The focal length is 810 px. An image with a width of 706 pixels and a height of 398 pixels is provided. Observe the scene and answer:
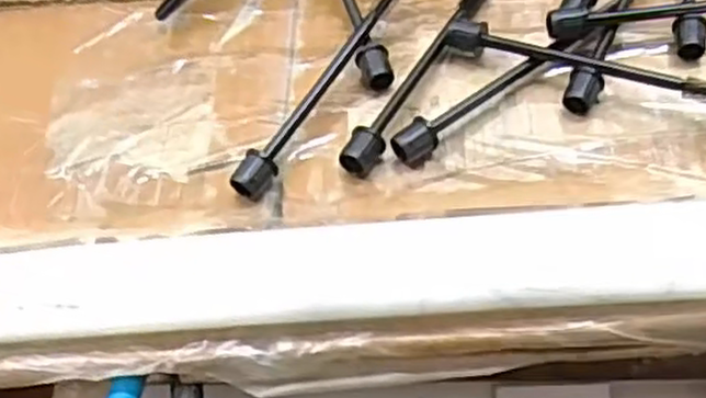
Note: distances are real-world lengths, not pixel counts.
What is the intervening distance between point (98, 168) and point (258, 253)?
7.0 cm

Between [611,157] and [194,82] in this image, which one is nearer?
[611,157]

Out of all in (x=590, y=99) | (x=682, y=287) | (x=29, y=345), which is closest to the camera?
(x=682, y=287)

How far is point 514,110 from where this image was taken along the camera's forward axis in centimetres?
25.2

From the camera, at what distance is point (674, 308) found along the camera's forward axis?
20.2 centimetres

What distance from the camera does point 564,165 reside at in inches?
9.24

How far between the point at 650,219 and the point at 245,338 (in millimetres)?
109

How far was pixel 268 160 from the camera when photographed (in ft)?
0.786

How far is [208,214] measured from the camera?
0.785 feet

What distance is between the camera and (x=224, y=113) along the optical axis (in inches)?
10.37

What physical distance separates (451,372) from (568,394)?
74mm

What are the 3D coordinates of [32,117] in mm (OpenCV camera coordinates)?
(-103, -26, 270)

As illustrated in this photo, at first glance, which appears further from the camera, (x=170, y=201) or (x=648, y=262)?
(x=170, y=201)

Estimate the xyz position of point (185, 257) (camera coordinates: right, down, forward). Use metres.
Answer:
(-0.043, 0.015, 0.217)

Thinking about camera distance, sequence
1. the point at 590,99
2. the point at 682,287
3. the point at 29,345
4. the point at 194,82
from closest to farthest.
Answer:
the point at 682,287, the point at 29,345, the point at 590,99, the point at 194,82

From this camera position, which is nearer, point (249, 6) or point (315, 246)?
point (315, 246)

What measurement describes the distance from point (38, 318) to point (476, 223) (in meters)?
0.113

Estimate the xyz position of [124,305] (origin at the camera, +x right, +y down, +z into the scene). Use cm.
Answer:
(-5.8, 2.7, 21.3)

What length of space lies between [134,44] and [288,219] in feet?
0.324

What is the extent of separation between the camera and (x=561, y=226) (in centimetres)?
20.8

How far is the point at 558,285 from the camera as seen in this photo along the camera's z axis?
0.659 ft

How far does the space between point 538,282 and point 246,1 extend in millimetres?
156

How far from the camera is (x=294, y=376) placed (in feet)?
0.696
